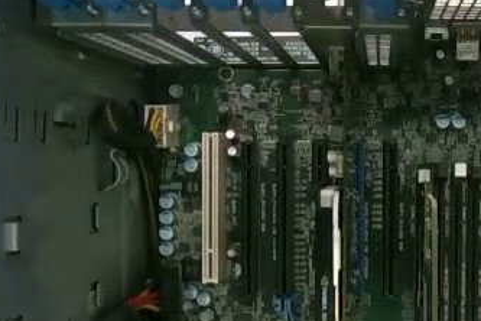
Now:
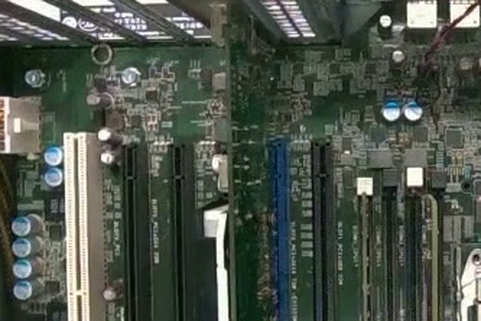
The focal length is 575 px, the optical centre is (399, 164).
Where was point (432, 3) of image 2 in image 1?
[475, 42]
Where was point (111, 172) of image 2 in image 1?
[231, 162]
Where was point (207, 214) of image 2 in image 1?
[322, 192]
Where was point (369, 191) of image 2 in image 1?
[428, 180]
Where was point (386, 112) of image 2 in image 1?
[438, 121]
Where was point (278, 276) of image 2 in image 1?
[358, 242]
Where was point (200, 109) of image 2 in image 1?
[298, 116]
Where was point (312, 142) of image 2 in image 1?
[383, 142]
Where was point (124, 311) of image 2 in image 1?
[241, 266]
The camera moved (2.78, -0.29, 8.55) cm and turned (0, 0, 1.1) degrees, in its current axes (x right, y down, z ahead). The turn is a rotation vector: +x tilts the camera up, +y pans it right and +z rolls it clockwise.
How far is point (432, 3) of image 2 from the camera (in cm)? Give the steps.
In image 1: (475, 42)
Lens distortion: small
Corrected for the turn = (475, 42) rotated by (0, 0, -1.1) degrees = (473, 41)
Shift in x = 473 - 432 = 41 px
Pixels from centre = 473 - 399 = 74 px
Depth = (focal length * move right - pixels from centre * move ahead) / shift = (575 * 2.78 - 74 * 8.55) / 41 = (1598.5 - 632.7) / 41 = 965.8 / 41 = 23.6 cm
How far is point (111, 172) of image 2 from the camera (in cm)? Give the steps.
In image 1: (231, 162)
Lens distortion: small
Corrected for the turn = (231, 162) rotated by (0, 0, -1.1) degrees = (231, 165)
Shift in x = 231 - 111 = 120 px
Pixels from centre = 231 - 399 = -168 px
Depth = (focal length * move right - pixels from centre * move ahead) / shift = (575 * 2.78 - (-168) * 8.55) / 120 = (1598.5 - (-1436.4)) / 120 = 3034.9 / 120 = 25.3 cm
